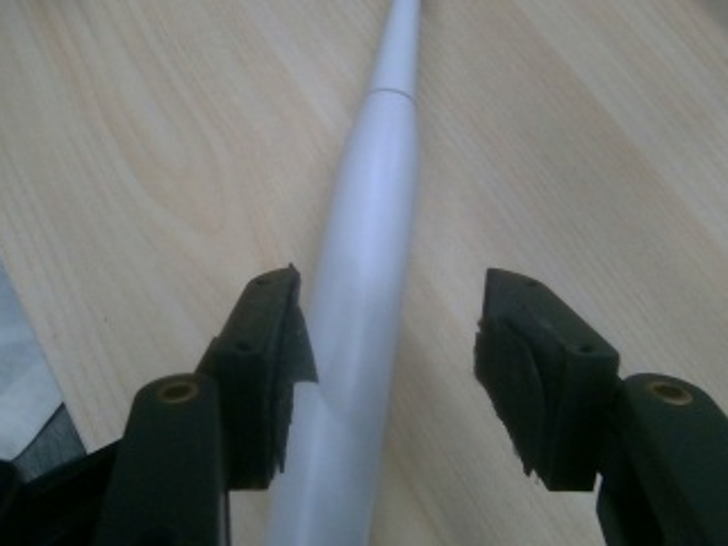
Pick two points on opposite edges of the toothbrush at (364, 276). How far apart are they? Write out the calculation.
True size: about 2.4 cm
Opposite edges: (319, 268), (404, 284)
Apparent size = sqrt((404 - 319)^2 + (284 - 268)^2) = 86 px
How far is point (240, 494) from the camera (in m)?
0.141
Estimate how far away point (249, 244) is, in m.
0.157
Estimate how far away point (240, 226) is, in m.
0.158
